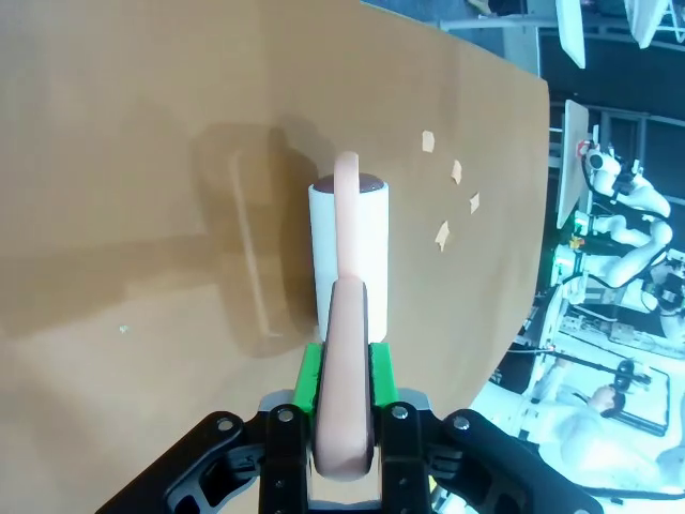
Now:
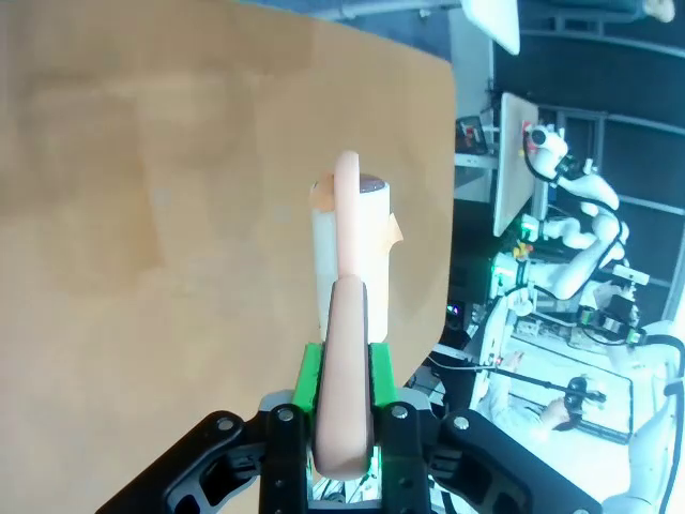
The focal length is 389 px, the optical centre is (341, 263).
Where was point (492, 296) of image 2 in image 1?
[552, 284]
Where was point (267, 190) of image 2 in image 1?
[480, 179]
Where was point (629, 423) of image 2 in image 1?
[666, 416]
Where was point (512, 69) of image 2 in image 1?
[560, 71]
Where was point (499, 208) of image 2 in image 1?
[561, 204]
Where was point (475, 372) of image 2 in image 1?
[535, 355]
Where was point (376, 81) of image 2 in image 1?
[519, 103]
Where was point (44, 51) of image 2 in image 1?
[405, 66]
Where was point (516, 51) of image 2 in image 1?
[583, 65]
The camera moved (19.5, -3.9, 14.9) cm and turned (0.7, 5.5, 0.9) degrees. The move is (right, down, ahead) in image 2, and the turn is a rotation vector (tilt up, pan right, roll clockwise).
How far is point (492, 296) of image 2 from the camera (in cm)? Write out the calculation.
Same point in image 1: (552, 284)
Lens distortion: too large to triangulate
Estimated depth ≈ 169.8 cm
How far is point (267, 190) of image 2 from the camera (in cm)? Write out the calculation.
Same point in image 1: (480, 179)
Lens distortion: too large to triangulate
Estimated depth ≈ 33.4 cm
